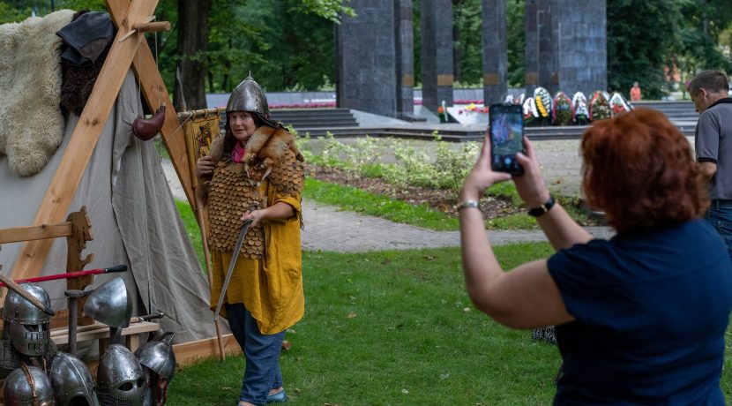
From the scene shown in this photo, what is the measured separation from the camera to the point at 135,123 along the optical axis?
5832mm

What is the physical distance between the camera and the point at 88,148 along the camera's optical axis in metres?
5.59

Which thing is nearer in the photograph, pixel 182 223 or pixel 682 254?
pixel 682 254

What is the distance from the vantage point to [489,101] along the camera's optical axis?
142ft

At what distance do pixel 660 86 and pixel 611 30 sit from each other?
392cm

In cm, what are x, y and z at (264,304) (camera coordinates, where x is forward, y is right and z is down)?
(525, -56, 56)

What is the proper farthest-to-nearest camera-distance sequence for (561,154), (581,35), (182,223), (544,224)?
(581,35) → (561,154) → (182,223) → (544,224)

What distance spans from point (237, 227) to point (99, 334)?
1.01 metres

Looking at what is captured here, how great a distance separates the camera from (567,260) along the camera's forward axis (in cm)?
237

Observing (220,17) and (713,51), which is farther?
(713,51)

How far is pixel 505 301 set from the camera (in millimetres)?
2420

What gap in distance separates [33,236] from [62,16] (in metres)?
1.80

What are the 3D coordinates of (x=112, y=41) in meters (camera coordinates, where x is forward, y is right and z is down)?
(5.89, -1.57, -1.00)

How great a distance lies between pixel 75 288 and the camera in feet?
17.0

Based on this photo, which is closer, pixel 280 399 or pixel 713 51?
pixel 280 399

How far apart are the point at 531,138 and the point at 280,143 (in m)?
23.6

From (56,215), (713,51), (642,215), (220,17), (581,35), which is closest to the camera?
(642,215)

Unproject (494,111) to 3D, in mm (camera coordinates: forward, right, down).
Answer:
(2762, 373, -265)

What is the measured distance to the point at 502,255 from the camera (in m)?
10.9

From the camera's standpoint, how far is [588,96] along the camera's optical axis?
3381 centimetres

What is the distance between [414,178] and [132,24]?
1107 centimetres

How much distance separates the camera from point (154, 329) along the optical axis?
18.8ft

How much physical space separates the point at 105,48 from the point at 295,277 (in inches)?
75.3
